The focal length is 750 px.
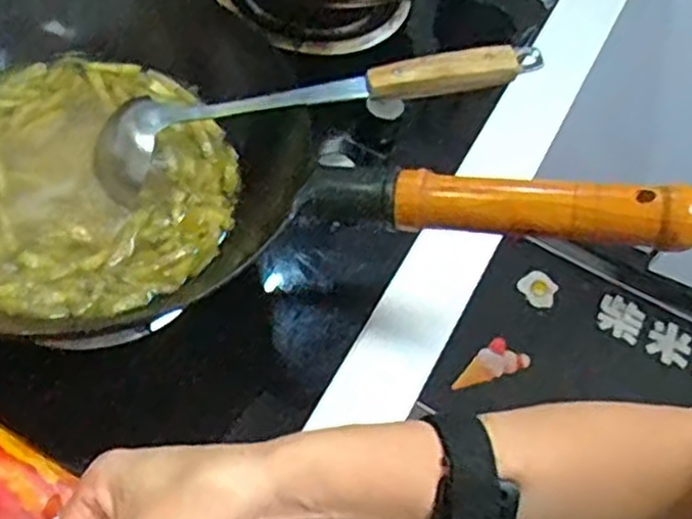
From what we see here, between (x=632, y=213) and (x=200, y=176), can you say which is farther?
(x=200, y=176)

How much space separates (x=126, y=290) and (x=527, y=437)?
0.930 feet

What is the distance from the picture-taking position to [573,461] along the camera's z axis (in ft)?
1.100

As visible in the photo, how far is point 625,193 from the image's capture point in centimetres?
43.8

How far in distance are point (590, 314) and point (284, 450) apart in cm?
138.2

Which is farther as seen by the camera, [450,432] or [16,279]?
[450,432]

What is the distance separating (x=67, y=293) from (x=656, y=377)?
4.584 feet

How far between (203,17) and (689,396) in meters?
1.281

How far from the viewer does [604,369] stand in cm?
163.0

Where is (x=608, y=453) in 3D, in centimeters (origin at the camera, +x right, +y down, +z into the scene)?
(10.9, 8.2, 33.6)

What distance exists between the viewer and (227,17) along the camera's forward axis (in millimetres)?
818

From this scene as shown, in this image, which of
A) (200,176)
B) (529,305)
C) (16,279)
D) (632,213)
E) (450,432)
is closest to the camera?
(632,213)

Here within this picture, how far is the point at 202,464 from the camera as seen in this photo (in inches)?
12.47

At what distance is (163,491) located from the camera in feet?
1.010

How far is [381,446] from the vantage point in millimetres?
330

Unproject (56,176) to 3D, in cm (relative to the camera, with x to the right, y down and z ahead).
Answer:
(-21.5, -6.2, 53.6)

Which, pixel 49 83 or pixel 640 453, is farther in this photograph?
pixel 49 83

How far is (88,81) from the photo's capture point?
0.605m

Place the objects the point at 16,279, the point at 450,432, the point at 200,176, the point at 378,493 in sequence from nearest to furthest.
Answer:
the point at 378,493 → the point at 16,279 → the point at 200,176 → the point at 450,432

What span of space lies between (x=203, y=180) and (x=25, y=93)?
0.560ft

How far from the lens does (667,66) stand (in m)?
1.413

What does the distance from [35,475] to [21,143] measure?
9.84 inches

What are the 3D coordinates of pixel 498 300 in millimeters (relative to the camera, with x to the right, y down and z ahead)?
(311, 87, 1636)
